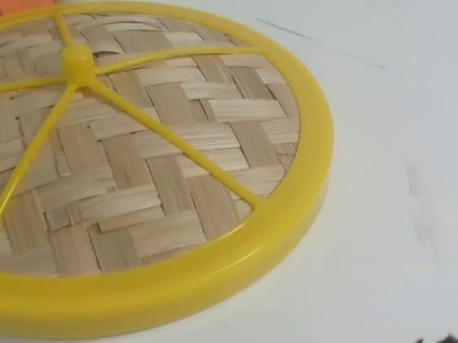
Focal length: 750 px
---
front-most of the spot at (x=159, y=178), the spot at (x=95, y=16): spot at (x=159, y=178)
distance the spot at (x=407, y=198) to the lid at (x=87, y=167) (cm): 13
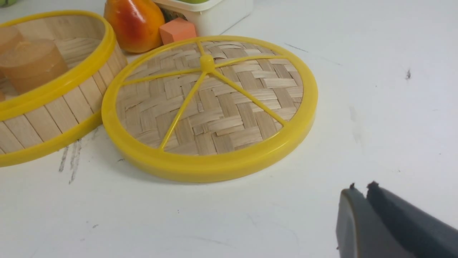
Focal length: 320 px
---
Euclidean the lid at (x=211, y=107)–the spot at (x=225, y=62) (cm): 6
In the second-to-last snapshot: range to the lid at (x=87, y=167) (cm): 29
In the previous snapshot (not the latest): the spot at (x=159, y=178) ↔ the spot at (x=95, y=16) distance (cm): 14
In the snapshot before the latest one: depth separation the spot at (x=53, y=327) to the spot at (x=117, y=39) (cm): 10
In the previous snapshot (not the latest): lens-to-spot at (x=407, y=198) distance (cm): 32
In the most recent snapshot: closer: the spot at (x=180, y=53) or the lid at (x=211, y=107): lid at (x=211, y=107)
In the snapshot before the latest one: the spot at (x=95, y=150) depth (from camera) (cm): 30
